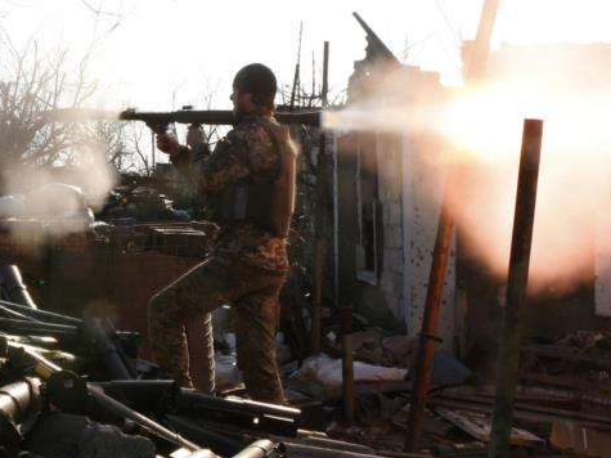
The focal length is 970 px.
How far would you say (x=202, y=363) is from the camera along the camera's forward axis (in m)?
6.35

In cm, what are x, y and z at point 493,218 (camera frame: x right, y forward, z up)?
(211, 1110, 13)

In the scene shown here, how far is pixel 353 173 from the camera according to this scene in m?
15.4

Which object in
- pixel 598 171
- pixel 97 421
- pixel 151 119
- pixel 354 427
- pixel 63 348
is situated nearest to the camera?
pixel 97 421

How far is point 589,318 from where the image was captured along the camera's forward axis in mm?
10914

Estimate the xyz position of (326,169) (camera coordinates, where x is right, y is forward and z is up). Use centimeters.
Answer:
(33, 1591, 98)

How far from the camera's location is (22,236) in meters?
7.78

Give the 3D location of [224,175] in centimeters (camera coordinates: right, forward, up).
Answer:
(-46, 544, 30)

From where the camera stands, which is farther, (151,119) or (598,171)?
(598,171)

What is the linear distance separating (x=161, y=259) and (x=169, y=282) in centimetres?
21

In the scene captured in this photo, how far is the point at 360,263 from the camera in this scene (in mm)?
14926

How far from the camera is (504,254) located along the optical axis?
36.0 feet

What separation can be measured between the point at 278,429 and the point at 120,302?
3.78 metres

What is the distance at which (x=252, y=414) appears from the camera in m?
4.31

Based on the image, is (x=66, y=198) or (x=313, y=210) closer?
(x=66, y=198)

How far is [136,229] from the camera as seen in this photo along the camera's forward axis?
8215mm

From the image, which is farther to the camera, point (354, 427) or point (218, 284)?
point (354, 427)

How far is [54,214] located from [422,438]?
4172mm

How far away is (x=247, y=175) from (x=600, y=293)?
6587mm

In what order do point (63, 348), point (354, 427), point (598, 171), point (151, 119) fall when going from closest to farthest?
point (63, 348)
point (151, 119)
point (354, 427)
point (598, 171)

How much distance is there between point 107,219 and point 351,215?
4026 millimetres

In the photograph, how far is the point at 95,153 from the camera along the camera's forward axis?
28821 mm

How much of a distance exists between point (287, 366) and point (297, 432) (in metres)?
6.22
